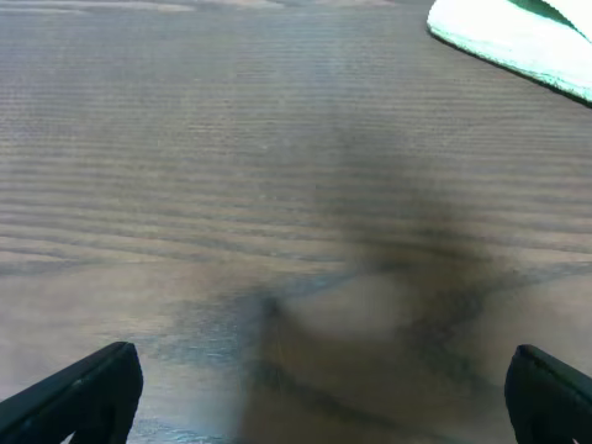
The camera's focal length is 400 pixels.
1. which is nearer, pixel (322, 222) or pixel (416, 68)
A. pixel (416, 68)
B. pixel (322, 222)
B.
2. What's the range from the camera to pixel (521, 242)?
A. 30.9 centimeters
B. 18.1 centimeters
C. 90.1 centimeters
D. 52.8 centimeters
B.
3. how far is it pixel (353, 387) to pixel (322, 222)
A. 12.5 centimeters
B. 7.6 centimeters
B.
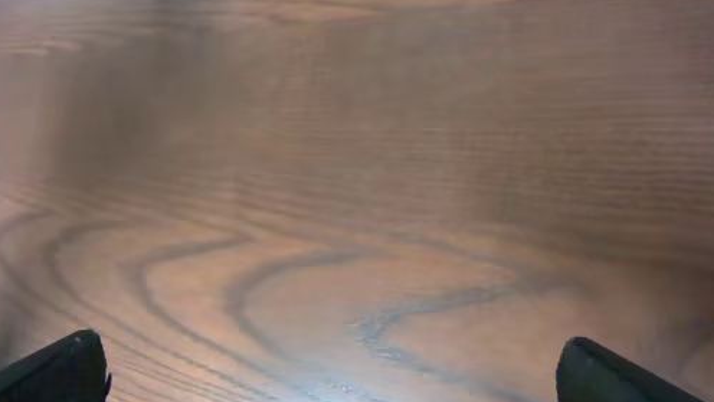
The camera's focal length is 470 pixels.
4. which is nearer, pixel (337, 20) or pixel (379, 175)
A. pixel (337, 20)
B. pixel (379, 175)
B.
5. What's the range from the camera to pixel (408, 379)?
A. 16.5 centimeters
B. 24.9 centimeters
B.
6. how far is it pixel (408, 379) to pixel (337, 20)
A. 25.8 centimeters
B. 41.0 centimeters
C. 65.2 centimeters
A.
